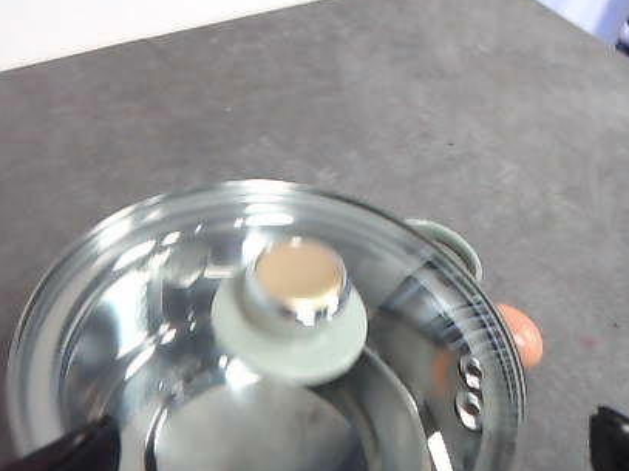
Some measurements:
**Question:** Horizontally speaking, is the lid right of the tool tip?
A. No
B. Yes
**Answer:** A.

